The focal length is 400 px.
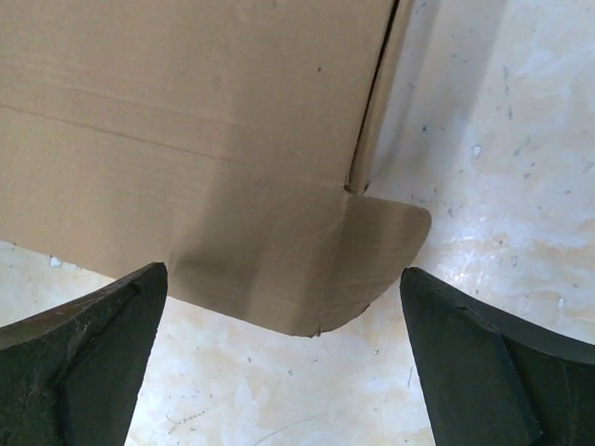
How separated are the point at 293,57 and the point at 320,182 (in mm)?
45

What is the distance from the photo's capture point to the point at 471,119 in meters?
0.19

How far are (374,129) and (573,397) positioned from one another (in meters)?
0.10

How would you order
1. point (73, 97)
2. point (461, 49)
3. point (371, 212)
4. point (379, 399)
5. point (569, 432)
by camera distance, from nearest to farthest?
point (569, 432)
point (371, 212)
point (73, 97)
point (461, 49)
point (379, 399)

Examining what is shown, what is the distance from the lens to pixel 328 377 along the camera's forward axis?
0.726ft

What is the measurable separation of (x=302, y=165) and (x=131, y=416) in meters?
0.10

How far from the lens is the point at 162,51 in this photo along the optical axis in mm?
148

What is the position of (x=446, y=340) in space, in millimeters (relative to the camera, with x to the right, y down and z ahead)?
(41, 32, 109)

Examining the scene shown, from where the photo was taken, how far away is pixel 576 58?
0.580 feet

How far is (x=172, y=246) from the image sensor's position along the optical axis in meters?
0.15

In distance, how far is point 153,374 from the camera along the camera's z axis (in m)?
0.24

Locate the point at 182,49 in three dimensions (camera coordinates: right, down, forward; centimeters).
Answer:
(-4.3, -6.5, 14.7)

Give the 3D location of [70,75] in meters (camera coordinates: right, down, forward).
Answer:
(-0.092, -0.060, 0.158)

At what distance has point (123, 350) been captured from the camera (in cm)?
11.1

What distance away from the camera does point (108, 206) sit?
0.524 feet

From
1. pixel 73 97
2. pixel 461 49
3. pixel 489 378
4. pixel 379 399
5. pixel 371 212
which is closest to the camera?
pixel 489 378

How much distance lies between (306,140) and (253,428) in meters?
0.18

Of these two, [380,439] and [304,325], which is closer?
[304,325]

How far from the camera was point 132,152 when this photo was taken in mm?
154

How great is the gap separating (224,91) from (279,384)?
166 mm

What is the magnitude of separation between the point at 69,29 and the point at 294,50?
9.5 cm

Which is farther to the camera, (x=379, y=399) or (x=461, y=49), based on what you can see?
(x=379, y=399)

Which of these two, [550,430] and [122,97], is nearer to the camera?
[550,430]
